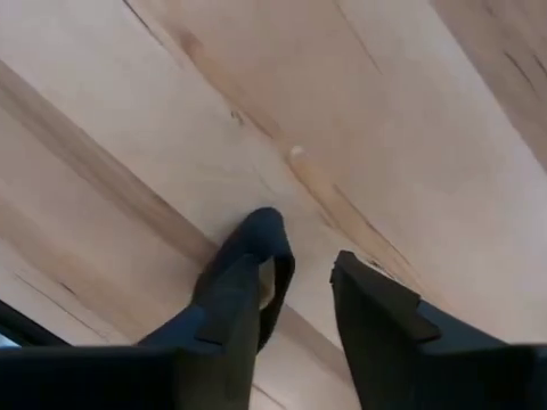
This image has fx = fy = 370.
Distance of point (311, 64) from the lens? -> Around 89 millimeters.
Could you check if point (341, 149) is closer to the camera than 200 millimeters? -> Yes.
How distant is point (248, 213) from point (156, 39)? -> I'd say 54 millimeters.
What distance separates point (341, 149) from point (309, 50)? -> 27 millimeters or so.
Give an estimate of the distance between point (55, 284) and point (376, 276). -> roughly 123 millimeters
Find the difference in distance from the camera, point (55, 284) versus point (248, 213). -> 27 millimeters farther.
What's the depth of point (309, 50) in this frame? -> About 88 millimeters from the camera.
